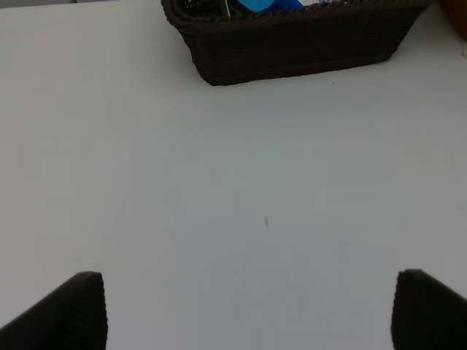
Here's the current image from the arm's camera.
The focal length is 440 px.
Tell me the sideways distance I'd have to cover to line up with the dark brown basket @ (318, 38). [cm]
right: 8.8
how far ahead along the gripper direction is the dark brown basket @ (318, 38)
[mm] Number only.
406
